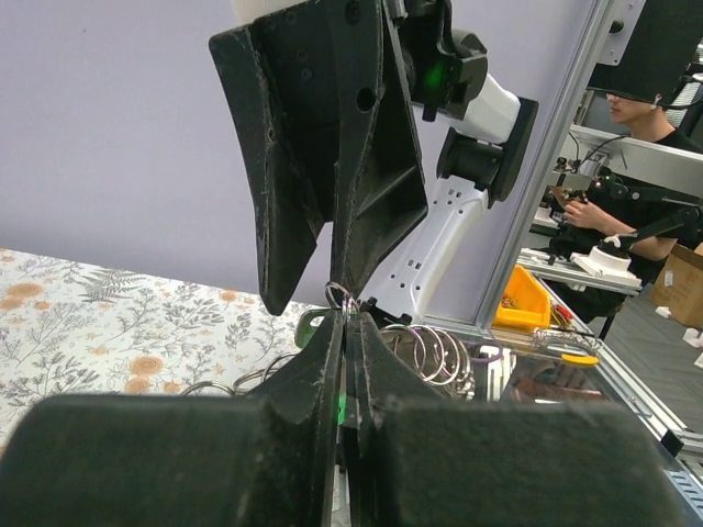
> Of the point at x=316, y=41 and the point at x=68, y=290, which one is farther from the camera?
the point at x=68, y=290
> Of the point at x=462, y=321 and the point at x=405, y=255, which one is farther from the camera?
the point at x=462, y=321
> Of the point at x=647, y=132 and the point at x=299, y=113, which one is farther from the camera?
the point at x=647, y=132
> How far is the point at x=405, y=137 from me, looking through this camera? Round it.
0.19m
